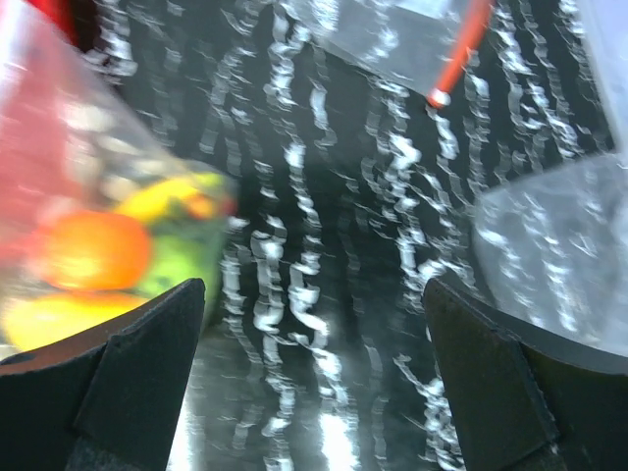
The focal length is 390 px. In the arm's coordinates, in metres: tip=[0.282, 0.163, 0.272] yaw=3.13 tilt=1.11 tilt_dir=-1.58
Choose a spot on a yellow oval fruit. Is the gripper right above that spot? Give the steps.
Yellow oval fruit: pixel (42, 321)
Going straight down, the gripper lands at: (317, 316)
Error right in the picture ~ -0.202 m
Error up in the picture ~ -0.007 m
Picture right, in the arm's axes = (cos(yaw), sin(yaw)) = (cos(3.13), sin(3.13)) = (-1.000, 0.012)
Picture up, in the arm's axes = (-sin(yaw), cos(yaw)) = (-0.012, -1.000)
Move = error right * picture right + error up * picture up = -0.202 * (-1.000, 0.012) + (-0.007) * (-0.012, -1.000) = (0.202, 0.005) m
Goal = tip + move = (0.282, 0.163) + (0.202, 0.005) = (0.484, 0.168) m
Distance to move = sqrt(0.202**2 + 0.005**2) = 0.202 m
Lined up (within 0.02 m)? 0.202 >= 0.02, so no
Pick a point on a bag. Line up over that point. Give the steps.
Bag: pixel (110, 221)
Going straight down, the gripper lands at: (317, 316)
Error right in the picture ~ -0.164 m
Error up in the picture ~ 0.070 m
Picture right, in the arm's axes = (cos(yaw), sin(yaw)) = (cos(3.13), sin(3.13)) = (-1.000, 0.012)
Picture up, in the arm's axes = (-sin(yaw), cos(yaw)) = (-0.012, -1.000)
Move = error right * picture right + error up * picture up = -0.164 * (-1.000, 0.012) + 0.070 * (-0.012, -1.000) = (0.163, -0.072) m
Goal = tip + move = (0.282, 0.163) + (0.163, -0.072) = (0.445, 0.091) m
Distance to move = sqrt(0.163**2 + (-0.072)**2) = 0.178 m
Lined up already (within 0.02 m)? 0.178 >= 0.02, so no
